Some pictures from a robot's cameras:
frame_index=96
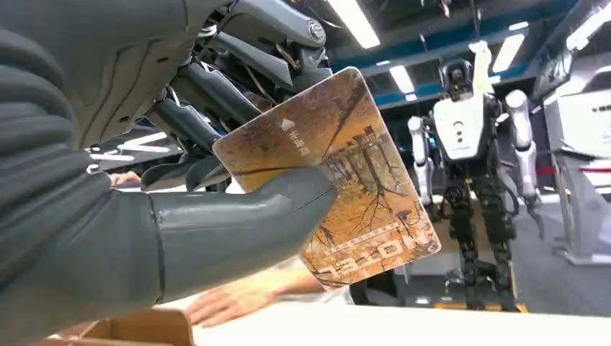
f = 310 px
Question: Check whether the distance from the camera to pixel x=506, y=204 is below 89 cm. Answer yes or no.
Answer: No

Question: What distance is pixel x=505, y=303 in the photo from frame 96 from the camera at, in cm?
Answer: About 198 cm

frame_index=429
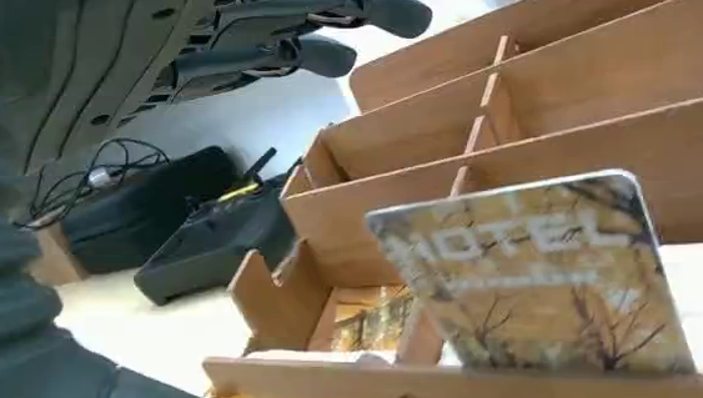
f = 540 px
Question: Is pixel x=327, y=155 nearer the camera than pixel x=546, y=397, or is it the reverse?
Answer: Pixel x=546, y=397

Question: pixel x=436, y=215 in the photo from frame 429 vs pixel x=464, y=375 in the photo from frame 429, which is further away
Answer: Pixel x=464, y=375 in the photo from frame 429

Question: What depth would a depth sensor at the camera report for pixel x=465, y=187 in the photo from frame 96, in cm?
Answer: About 195 cm

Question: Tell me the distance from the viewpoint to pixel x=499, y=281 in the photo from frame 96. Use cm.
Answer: About 196 cm

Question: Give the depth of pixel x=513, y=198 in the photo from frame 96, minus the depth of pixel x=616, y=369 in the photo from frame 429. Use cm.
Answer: 174 cm

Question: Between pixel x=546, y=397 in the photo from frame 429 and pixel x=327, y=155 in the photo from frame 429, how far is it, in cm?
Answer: About 18 cm

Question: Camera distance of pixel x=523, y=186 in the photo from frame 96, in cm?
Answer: About 175 cm

